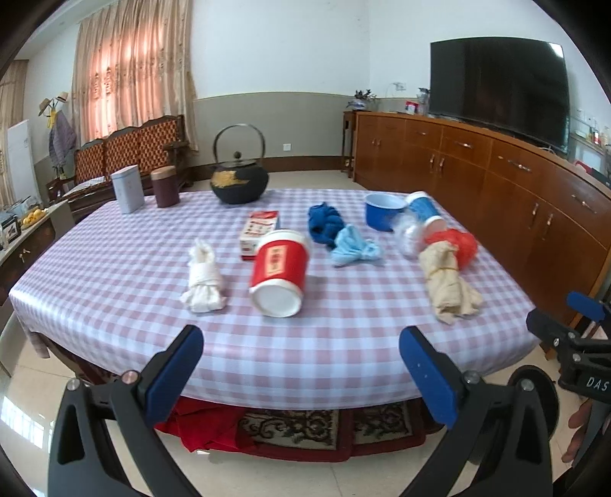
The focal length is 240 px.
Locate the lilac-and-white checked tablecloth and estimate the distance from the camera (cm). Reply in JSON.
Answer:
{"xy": [114, 268], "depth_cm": 31.9}

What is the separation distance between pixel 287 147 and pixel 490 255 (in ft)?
8.400

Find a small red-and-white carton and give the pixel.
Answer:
[260,229]

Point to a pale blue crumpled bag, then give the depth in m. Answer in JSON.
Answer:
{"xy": [352, 249], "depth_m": 0.328}

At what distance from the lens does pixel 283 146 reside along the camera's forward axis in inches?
97.52

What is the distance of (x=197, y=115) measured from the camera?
204.2 cm

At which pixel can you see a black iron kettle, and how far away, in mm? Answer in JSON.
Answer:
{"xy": [240, 179], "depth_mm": 487}

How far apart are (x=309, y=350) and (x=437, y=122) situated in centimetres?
149.9

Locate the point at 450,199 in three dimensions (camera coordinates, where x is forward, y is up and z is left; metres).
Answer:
(1.132, 0.356, -0.889)

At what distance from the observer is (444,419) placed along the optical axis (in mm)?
57

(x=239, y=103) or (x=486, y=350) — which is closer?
(x=486, y=350)

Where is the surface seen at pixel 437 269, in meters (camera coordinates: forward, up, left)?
(0.264, -0.012, -0.178)

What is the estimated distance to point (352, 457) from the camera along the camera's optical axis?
38.2cm

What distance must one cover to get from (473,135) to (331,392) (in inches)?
52.54

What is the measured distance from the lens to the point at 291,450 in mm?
373

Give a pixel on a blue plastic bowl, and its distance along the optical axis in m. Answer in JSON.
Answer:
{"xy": [382, 209], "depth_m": 0.388}

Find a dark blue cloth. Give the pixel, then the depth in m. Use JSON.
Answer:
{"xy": [324, 224], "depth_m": 0.376}

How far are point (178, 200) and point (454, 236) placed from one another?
2.112ft

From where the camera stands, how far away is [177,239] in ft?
1.313

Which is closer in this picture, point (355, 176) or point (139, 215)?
point (139, 215)

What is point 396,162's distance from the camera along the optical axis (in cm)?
157.8

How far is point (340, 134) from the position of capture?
2.493 m

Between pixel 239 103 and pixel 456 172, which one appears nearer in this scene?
pixel 456 172
